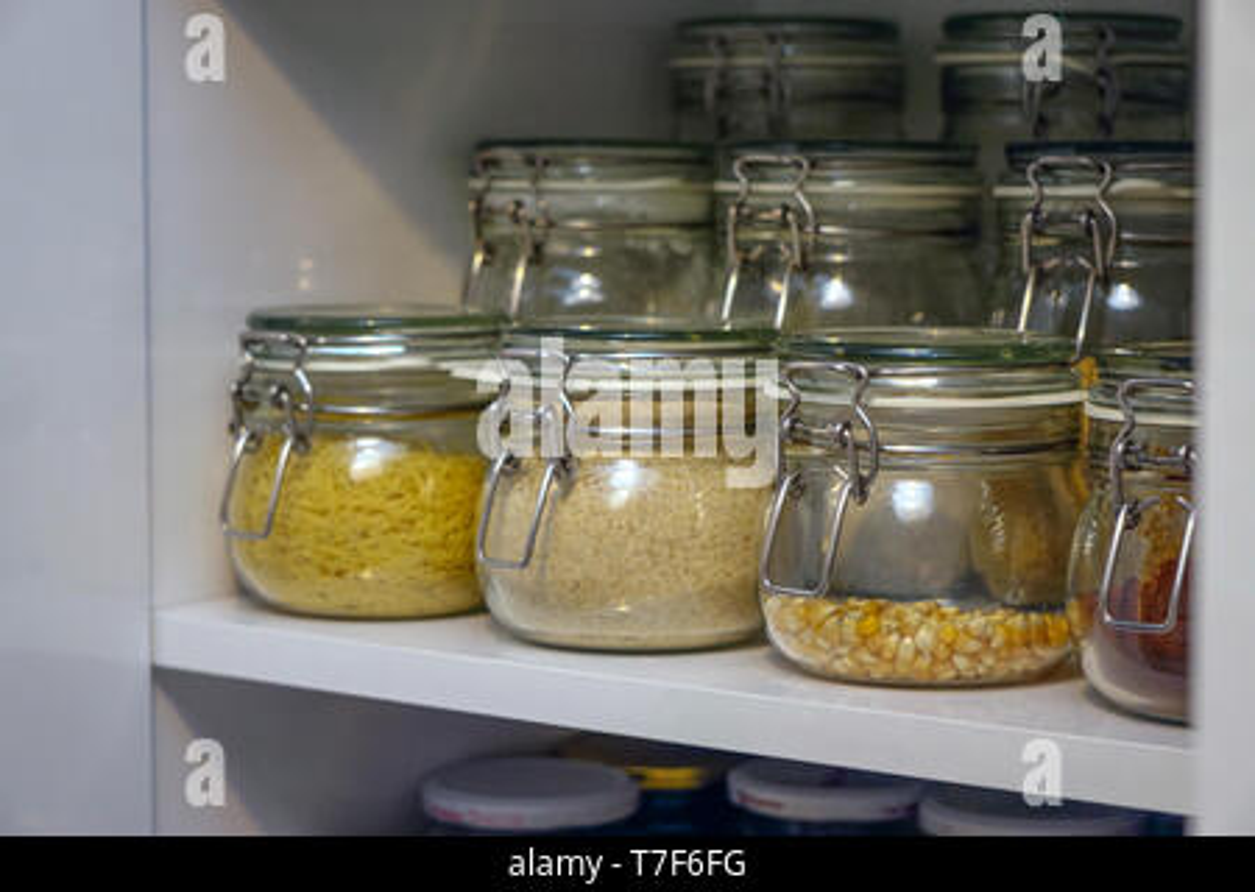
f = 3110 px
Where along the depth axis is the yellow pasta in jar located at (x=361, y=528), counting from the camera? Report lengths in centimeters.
116 cm
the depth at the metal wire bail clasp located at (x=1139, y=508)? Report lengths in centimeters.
100 cm
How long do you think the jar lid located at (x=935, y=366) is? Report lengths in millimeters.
98 mm
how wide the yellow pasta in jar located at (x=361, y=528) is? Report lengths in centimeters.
9 cm
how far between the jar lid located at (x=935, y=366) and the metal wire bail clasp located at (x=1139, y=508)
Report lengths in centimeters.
9 cm
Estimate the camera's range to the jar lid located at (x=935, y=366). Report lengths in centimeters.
104 cm
